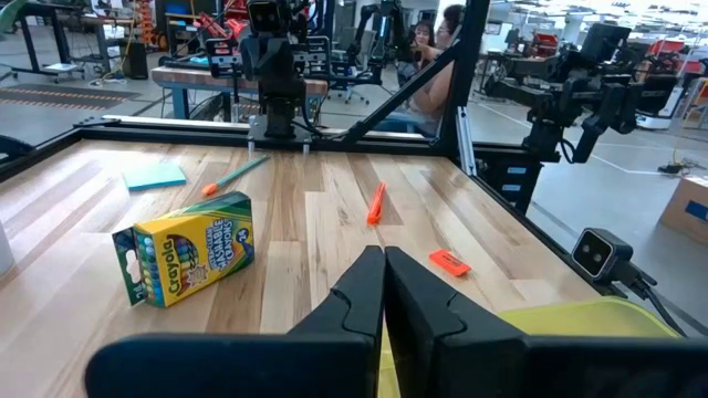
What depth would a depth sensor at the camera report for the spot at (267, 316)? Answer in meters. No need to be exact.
0.32

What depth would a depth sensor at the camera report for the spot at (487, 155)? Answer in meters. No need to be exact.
0.81

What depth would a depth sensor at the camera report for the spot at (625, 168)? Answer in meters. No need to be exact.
3.60

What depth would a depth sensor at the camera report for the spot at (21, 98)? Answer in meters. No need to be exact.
3.73

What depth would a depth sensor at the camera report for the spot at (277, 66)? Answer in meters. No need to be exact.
0.60

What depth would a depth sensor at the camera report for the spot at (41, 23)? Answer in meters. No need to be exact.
4.96

